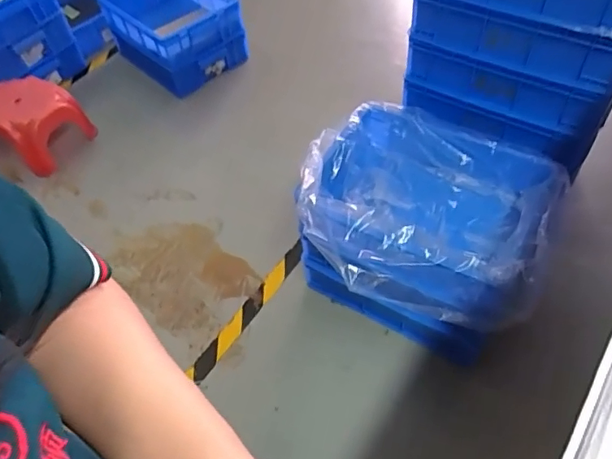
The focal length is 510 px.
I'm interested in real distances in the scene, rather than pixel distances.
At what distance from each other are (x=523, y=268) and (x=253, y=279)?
623 millimetres

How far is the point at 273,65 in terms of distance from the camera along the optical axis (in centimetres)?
181.2

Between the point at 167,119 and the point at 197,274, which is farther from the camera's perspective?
the point at 167,119

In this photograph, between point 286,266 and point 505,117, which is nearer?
point 505,117

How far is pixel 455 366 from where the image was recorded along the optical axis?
1.020m

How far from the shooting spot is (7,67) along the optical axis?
4.868 feet

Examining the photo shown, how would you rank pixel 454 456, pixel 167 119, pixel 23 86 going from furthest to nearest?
pixel 167 119, pixel 23 86, pixel 454 456

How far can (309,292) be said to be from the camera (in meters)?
1.157

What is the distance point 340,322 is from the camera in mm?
1125

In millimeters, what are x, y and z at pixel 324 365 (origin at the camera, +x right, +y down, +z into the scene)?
(39, 284, 1069)

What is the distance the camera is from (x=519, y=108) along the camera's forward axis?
98.5 cm

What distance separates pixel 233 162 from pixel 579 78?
48.04 inches

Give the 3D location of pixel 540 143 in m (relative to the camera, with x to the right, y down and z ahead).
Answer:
(0.462, -0.170, 1.009)

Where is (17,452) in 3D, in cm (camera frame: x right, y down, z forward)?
(-10.4, 8.1, 18.5)

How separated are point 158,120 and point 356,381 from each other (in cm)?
125.7

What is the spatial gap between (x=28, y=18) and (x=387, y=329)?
142.3 centimetres

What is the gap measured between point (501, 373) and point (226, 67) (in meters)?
1.291

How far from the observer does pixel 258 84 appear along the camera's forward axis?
69.46 inches

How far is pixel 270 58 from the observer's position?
180.7cm

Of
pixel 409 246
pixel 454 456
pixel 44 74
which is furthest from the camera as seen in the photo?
pixel 44 74

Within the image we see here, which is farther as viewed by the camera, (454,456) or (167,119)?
(167,119)

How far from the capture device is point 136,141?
186.0 centimetres

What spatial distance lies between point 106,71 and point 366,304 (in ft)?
4.336
